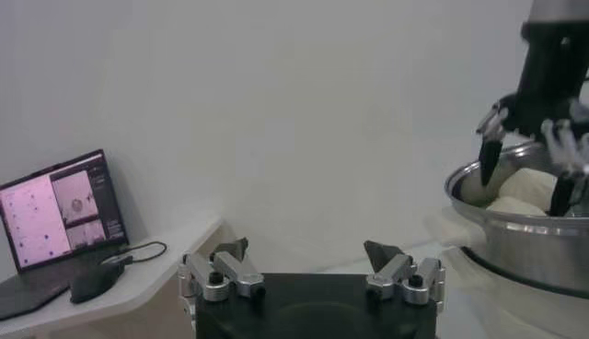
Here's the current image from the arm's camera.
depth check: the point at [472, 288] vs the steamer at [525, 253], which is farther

It's the point at [472, 288].

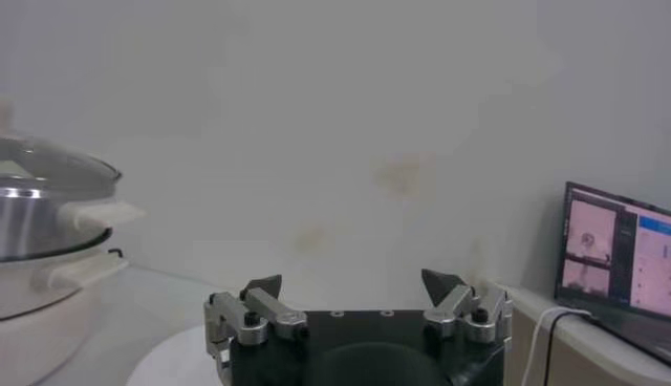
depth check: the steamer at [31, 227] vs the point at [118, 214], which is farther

It's the point at [118, 214].

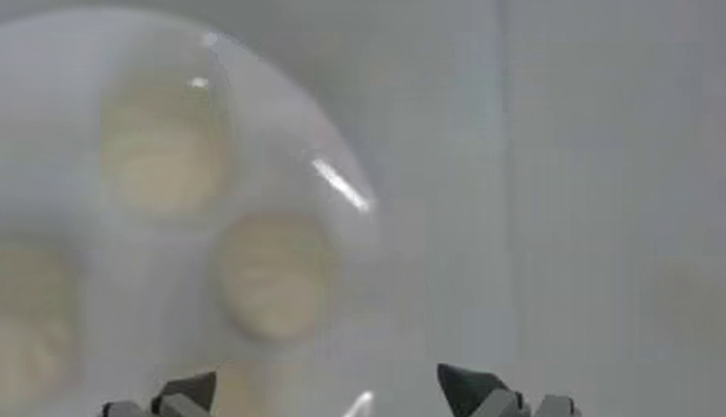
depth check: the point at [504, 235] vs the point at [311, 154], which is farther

It's the point at [504, 235].

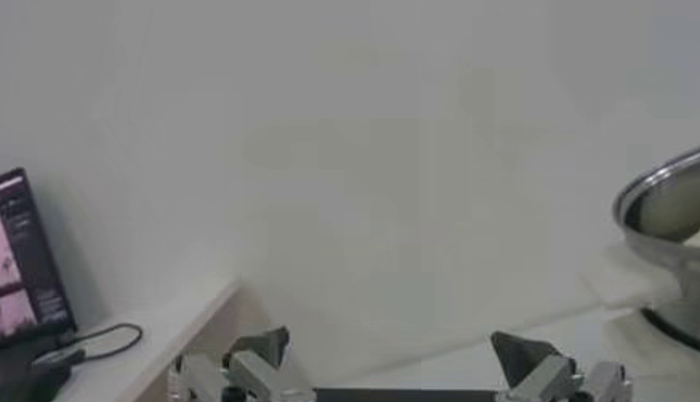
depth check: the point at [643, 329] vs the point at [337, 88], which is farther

It's the point at [337, 88].

